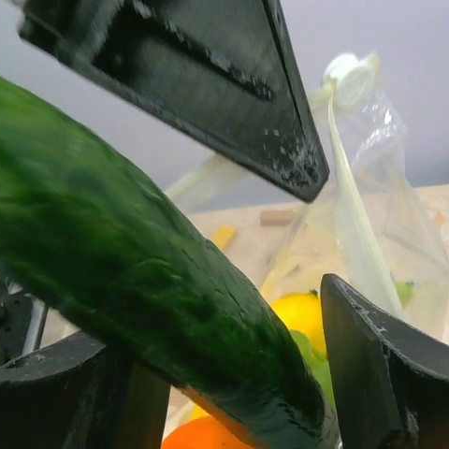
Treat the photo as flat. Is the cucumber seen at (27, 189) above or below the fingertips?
above
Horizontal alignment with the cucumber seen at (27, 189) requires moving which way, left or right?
left
